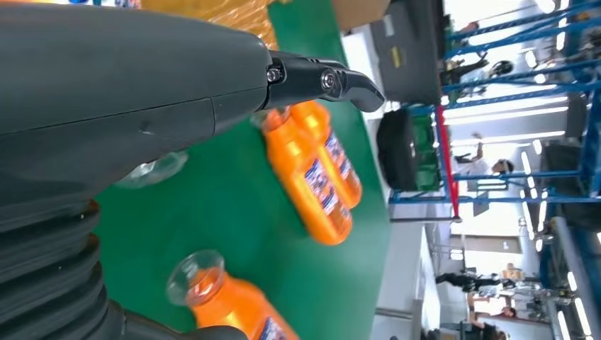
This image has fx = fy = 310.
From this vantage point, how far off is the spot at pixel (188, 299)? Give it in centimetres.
31.5
